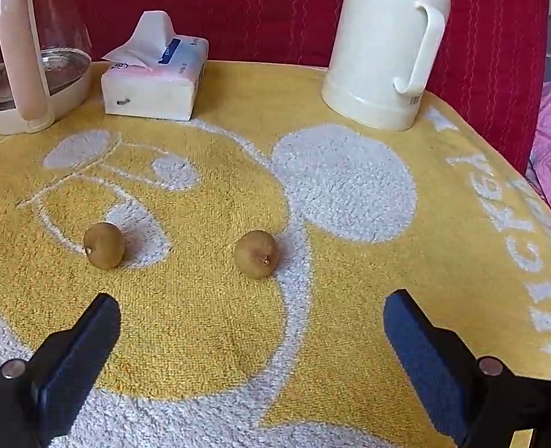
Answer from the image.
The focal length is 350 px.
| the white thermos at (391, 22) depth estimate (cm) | 29.4 |
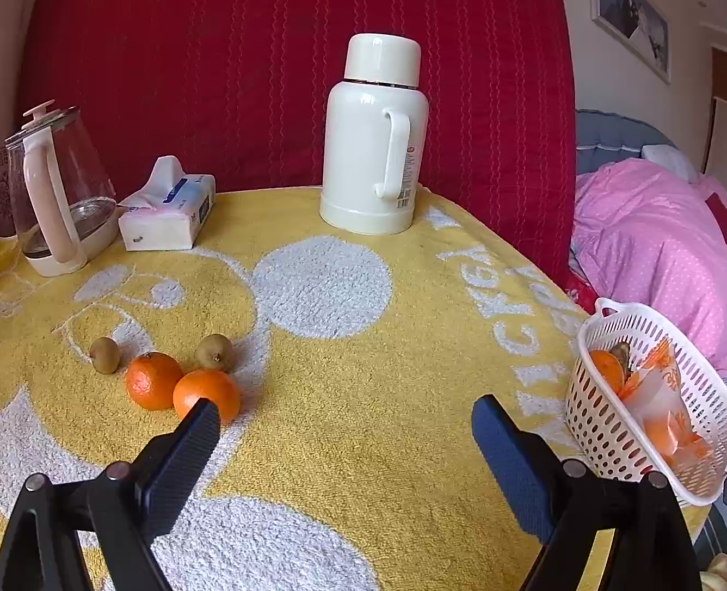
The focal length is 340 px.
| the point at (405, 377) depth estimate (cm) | 23.1 |
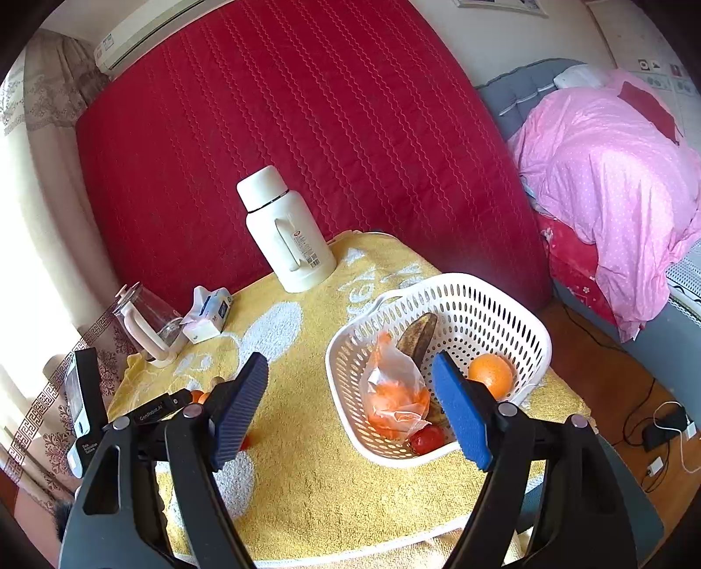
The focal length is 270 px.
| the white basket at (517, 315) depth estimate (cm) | 19.0 |
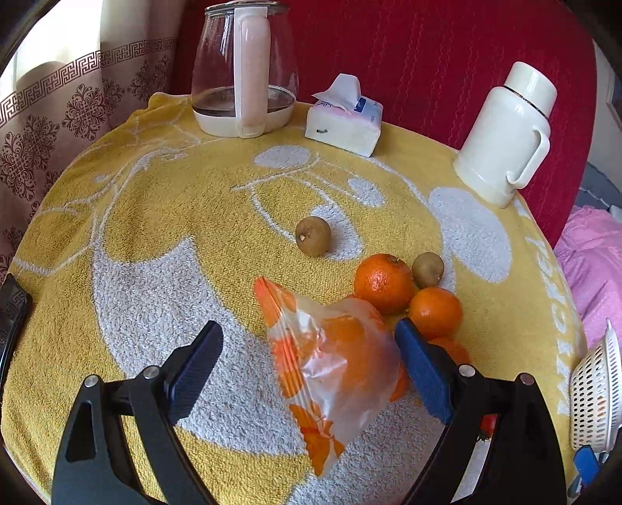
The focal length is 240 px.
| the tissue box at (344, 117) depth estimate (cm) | 25.0 |
